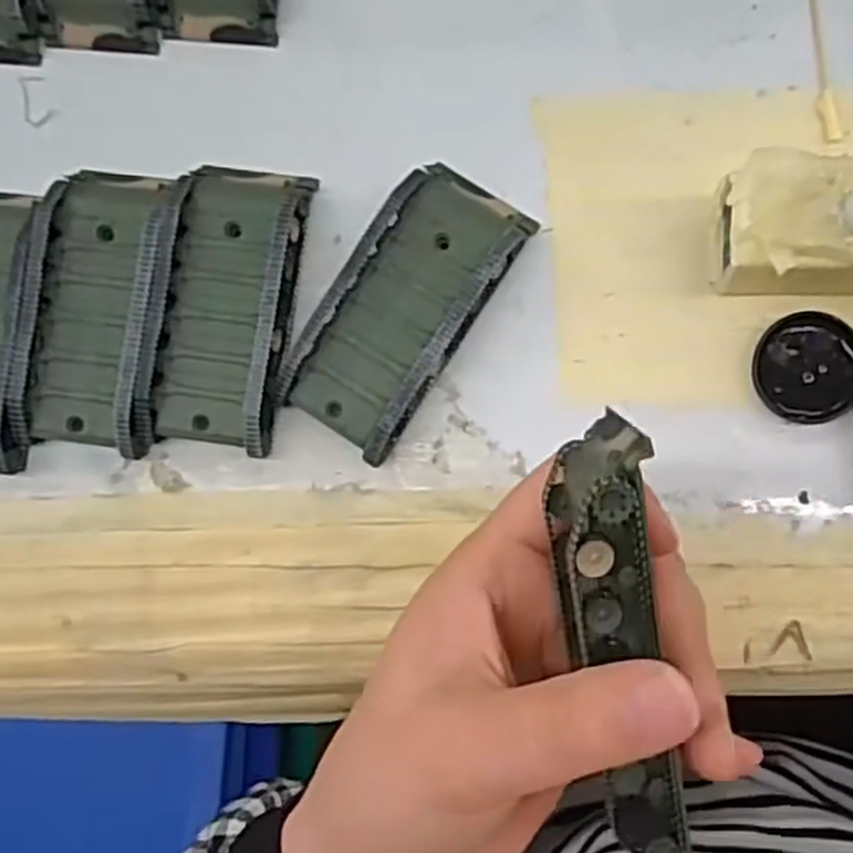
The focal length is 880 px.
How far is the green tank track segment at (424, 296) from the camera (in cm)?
29.2
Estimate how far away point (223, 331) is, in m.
0.287
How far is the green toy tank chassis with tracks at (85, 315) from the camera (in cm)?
29.8
